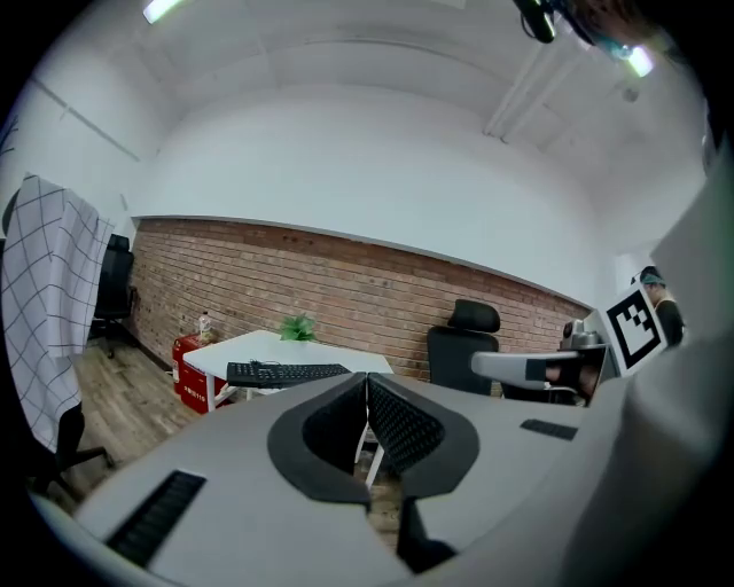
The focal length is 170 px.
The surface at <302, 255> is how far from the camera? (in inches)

approximately 42.8 in

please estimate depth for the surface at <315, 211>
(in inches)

approximately 38.2 in

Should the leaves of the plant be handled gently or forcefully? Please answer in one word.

Gently

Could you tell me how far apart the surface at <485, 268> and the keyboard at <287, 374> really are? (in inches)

approximately 48.6 in

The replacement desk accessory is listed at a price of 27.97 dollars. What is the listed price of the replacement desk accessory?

The listed price is 27.97 dollars.

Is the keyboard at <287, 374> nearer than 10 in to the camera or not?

no

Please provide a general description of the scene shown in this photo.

The photo is a wide fisheye view of an indoor room with a wooden-look floor and a wall that is brick below and white above. A white table, a green plant, dark office chairs and a checked cloth are visible. The dark jaws of a gripper appear in the foreground.

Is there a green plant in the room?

Yes, there is.

